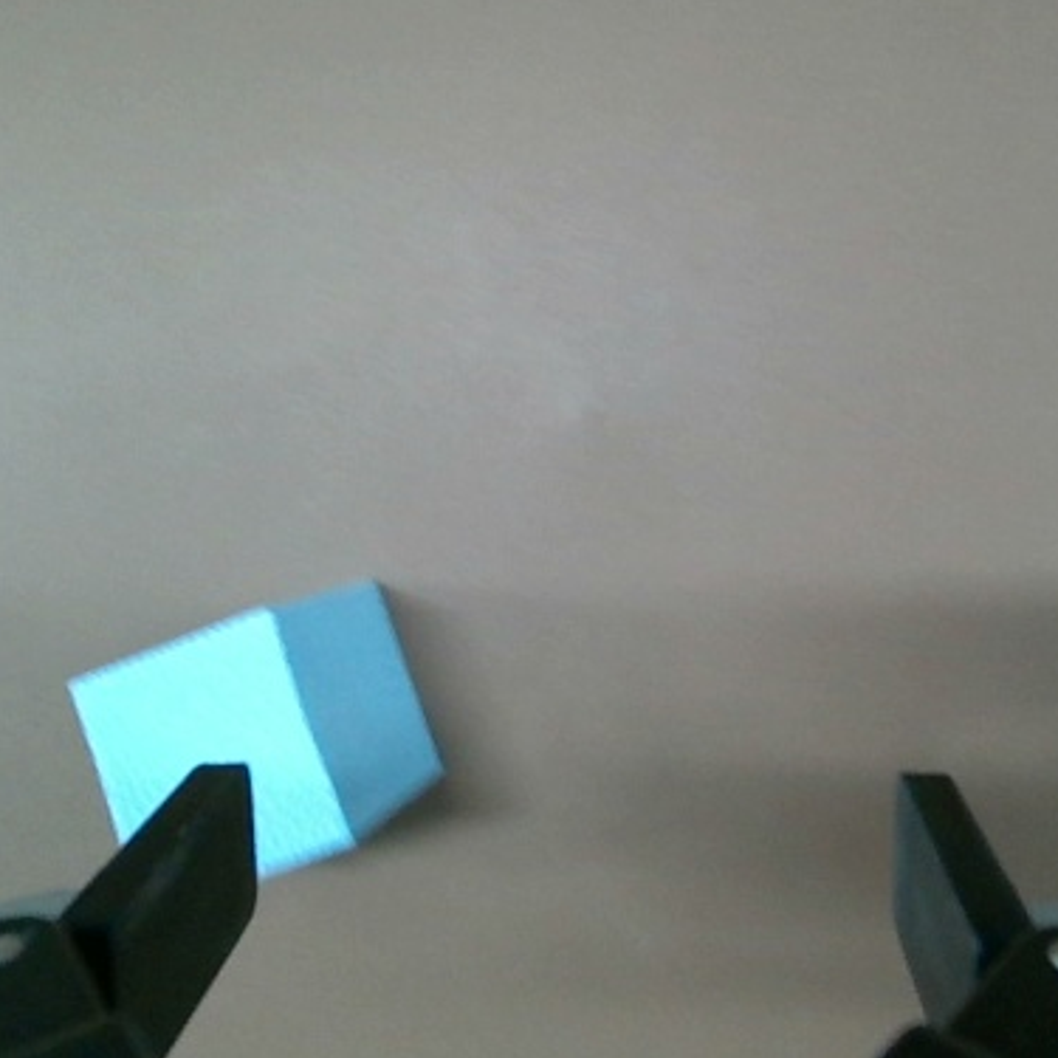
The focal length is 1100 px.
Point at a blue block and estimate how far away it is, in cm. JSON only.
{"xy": [260, 720], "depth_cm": 26.5}
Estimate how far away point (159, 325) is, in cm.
34.4
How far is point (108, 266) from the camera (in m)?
0.348
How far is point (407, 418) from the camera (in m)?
0.329
